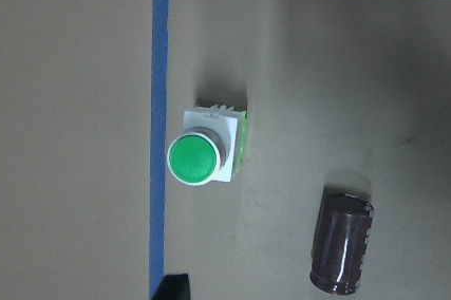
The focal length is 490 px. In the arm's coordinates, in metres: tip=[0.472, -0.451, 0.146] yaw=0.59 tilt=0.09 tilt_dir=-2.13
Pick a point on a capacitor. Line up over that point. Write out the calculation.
Capacitor: at (344, 216)
Spot straight below the gripper: (336, 170)
Gap right in the image ≈ 0.005 m
Gap up in the image ≈ -0.020 m
Image right, in the arm's axes = (cos(yaw), sin(yaw)) = (cos(0.59), sin(0.59)) = (0.831, 0.556)
Image up, in the arm's axes = (-sin(yaw), cos(yaw)) = (-0.556, 0.831)
Move = gap right * image right + gap up * image up = 0.005 * (0.831, 0.556) + (-0.020) * (-0.556, 0.831) = (0.015, -0.014) m
Goal = tip + move = (0.472, -0.451) + (0.015, -0.014) = (0.487, -0.465) m
Length of the move = sqrt(0.015^2 + (-0.014)^2) = 0.021 m
Lined up to begin with (within 0.02 m)? 0.021 >= 0.02, so no
